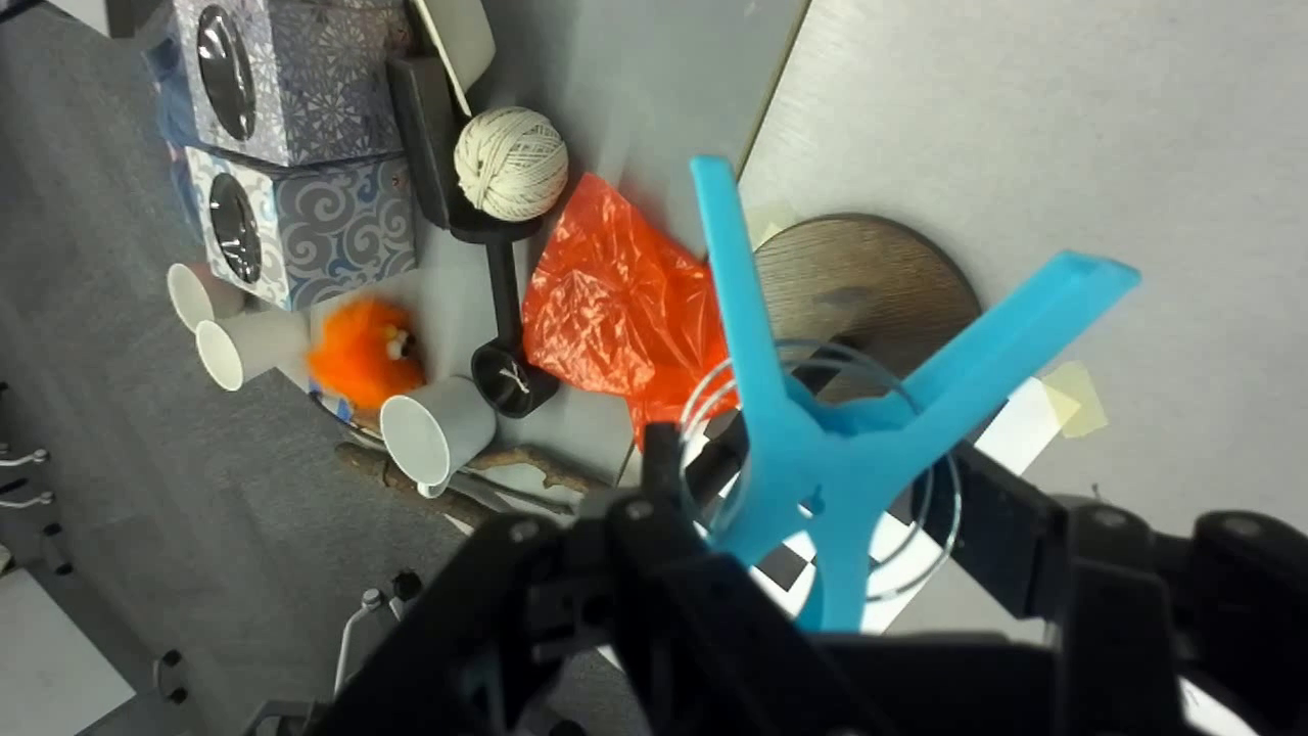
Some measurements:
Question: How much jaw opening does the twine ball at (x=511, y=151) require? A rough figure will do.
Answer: 3 inches

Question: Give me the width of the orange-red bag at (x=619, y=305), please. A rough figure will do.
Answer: 6 inches

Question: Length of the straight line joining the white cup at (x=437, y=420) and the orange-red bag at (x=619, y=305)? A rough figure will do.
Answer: 9 inches

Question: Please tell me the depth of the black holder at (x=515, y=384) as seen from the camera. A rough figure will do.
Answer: 25 inches

